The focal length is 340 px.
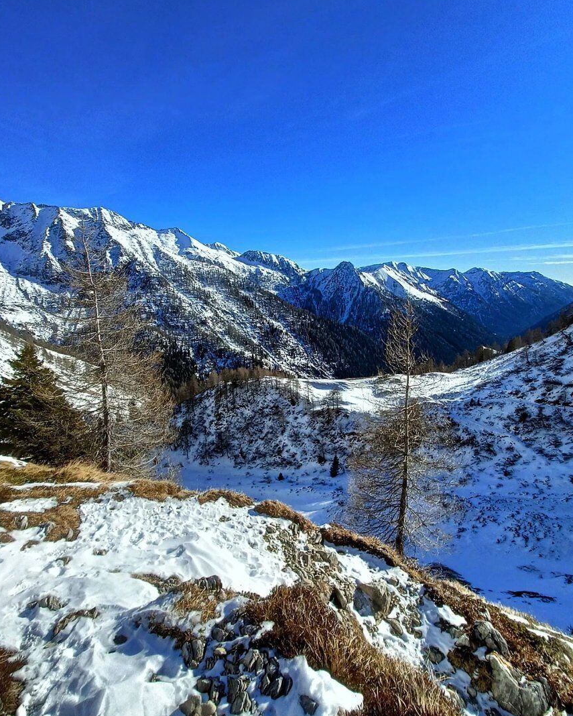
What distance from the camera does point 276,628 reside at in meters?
4.91

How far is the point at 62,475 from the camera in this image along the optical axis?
11.6 meters

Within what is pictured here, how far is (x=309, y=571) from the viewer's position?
7.47m

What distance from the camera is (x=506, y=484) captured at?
28.7 m

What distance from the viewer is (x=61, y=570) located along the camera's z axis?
6.75 metres

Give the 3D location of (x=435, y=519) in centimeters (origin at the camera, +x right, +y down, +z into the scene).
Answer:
(1095, 1187, 2471)

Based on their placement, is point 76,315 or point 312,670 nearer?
point 312,670

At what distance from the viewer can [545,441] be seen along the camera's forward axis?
32071mm

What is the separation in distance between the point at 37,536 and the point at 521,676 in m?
9.79

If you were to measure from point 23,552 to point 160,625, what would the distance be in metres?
4.35

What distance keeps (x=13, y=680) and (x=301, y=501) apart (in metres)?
36.6

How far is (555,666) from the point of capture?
226 inches

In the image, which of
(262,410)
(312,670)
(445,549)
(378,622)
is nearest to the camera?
(312,670)

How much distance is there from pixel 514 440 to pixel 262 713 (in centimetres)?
3827

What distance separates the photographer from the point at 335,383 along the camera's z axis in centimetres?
7704

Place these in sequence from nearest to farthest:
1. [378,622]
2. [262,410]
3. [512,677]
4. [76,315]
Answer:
[512,677] < [378,622] < [76,315] < [262,410]

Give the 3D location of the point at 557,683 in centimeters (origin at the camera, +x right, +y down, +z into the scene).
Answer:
(415, 500, 519)

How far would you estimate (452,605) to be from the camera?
6.88m

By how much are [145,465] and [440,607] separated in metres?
17.5

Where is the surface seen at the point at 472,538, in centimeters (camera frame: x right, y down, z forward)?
(1295, 1266, 2354)

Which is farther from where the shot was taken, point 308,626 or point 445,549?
point 445,549

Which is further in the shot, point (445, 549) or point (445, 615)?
point (445, 549)

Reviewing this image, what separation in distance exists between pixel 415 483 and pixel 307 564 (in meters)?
9.92
